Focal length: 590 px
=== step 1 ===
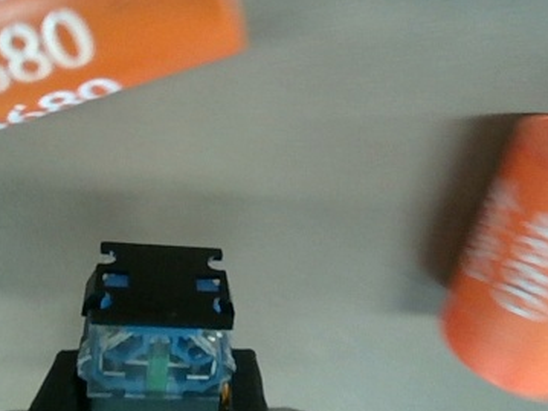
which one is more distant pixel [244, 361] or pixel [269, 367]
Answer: Pixel [269, 367]
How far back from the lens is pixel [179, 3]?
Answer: About 109 mm
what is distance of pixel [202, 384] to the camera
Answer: About 143 mm
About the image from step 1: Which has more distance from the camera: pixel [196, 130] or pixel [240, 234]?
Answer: Pixel [240, 234]
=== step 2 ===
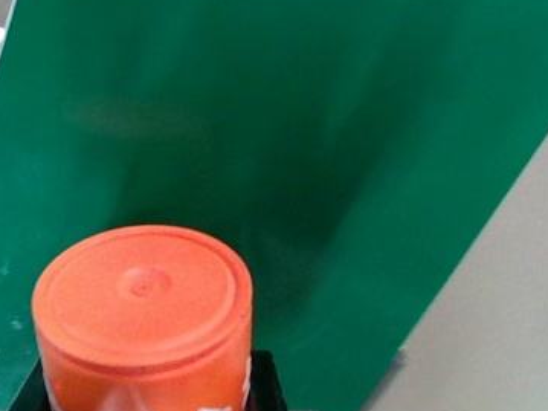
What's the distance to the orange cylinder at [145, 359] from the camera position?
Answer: About 105 mm
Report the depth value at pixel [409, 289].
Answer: About 194 mm
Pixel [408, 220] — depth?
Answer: About 182 mm
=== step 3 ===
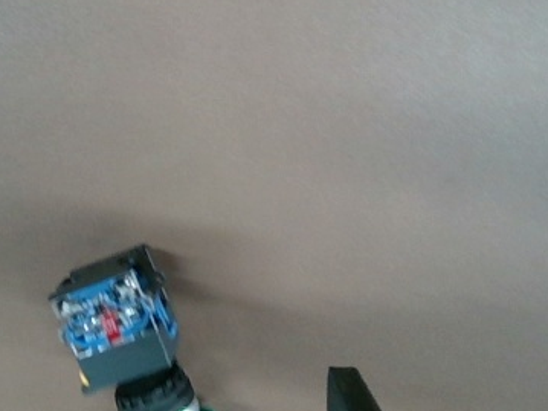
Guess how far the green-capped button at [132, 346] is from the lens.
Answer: About 209 mm
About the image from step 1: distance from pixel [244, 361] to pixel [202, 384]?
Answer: About 15 mm
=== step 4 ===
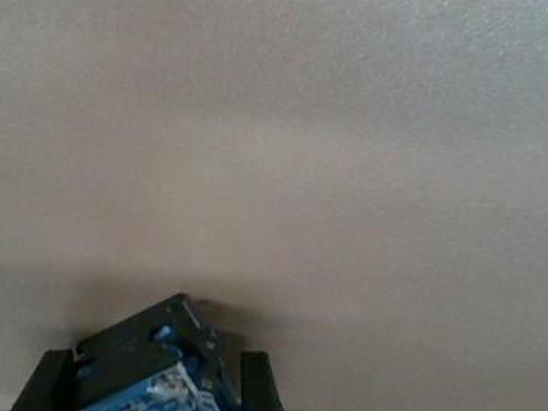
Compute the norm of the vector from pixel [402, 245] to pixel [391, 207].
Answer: About 11 mm
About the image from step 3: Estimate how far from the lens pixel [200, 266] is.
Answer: About 232 mm
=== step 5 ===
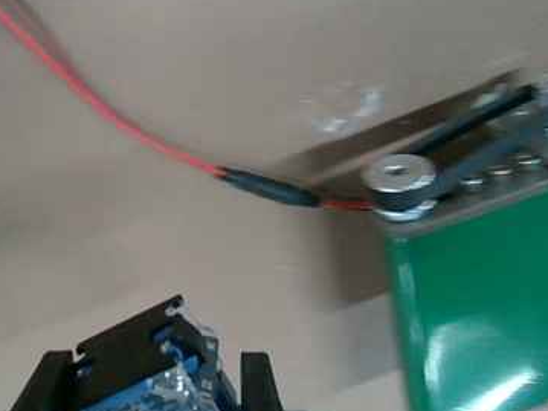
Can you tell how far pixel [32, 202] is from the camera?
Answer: About 282 mm
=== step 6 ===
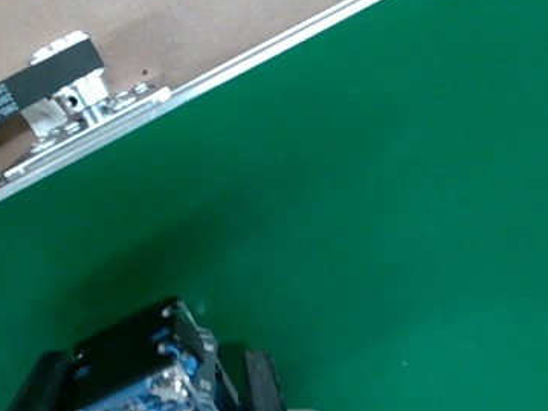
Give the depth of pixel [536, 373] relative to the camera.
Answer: About 188 mm
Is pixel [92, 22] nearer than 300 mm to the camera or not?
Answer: Yes
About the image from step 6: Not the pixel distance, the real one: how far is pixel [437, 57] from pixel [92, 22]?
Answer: About 116 mm
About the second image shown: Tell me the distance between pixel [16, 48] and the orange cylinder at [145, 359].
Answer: About 87 mm
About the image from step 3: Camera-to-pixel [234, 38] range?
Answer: About 208 mm
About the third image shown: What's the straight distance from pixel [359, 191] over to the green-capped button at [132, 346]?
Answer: About 100 mm
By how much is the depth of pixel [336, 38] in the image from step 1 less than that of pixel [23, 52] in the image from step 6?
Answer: 30 mm
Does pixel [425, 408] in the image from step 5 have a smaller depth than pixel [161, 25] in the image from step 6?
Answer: No
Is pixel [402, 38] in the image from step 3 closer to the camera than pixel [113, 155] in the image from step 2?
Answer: No
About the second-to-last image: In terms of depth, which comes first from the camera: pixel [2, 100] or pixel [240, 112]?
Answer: Pixel [2, 100]
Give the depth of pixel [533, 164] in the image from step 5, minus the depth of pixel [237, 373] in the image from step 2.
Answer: 163 mm
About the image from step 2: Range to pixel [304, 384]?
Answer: About 207 mm
